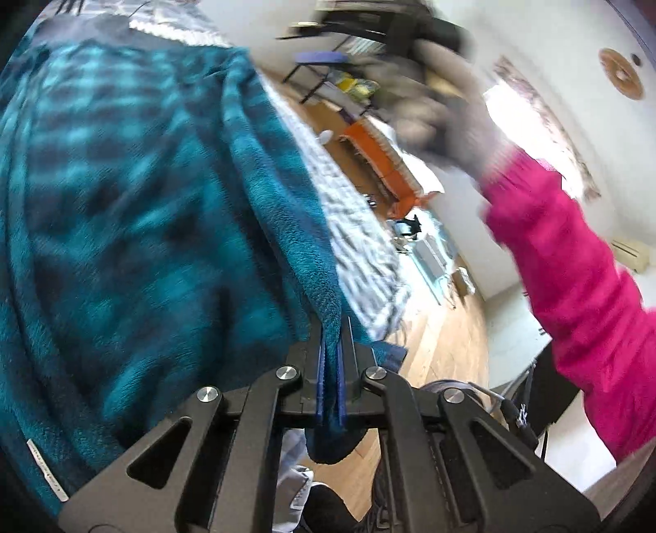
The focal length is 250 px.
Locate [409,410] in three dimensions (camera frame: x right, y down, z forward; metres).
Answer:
(0.024, 0.044, 0.062)

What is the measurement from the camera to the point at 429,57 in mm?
162

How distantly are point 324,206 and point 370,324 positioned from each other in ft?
0.57

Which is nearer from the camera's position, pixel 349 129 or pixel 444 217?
pixel 349 129

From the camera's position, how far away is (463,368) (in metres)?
1.39

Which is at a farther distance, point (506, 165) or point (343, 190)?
point (343, 190)

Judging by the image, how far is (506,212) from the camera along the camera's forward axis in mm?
171

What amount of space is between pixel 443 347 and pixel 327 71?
210.9cm

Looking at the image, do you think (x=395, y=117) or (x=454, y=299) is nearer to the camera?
(x=395, y=117)

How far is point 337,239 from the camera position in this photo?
1.085 ft

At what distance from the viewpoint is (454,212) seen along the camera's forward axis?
2.92 m

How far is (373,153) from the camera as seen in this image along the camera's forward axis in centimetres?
164.6

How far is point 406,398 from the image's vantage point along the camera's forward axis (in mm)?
67

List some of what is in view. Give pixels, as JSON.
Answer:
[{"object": "pink sleeve", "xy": [574, 295]}]

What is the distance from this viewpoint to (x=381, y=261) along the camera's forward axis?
1.291 feet

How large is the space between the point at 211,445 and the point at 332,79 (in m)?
2.28

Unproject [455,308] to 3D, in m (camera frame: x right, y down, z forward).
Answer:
(1.006, 0.372, 1.792)

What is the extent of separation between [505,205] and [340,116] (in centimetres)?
186.8
